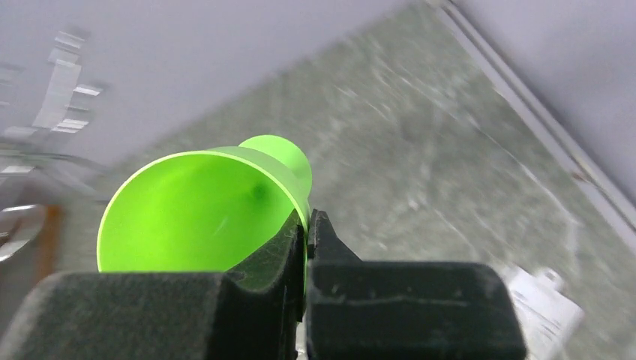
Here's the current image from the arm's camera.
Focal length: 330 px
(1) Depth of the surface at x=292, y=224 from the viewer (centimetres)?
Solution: about 12.3 centimetres
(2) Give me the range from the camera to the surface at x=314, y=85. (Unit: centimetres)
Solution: about 63.3 centimetres
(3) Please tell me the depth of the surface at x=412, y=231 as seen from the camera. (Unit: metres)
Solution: about 0.459 metres
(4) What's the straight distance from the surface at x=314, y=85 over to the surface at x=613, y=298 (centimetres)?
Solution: about 53.8 centimetres
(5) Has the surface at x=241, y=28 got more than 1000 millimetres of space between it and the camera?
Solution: nope
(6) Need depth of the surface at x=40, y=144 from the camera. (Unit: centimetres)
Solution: about 29.8 centimetres
